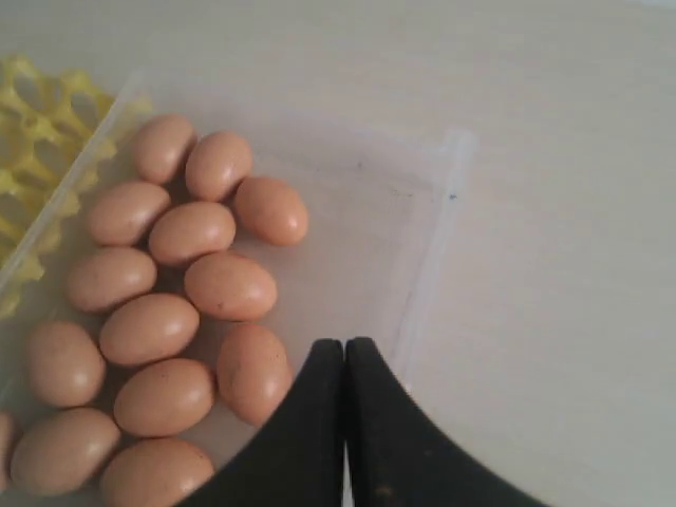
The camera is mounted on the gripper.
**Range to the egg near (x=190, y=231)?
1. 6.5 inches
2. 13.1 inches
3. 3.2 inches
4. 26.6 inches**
2

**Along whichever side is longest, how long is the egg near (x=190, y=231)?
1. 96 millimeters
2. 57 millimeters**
2

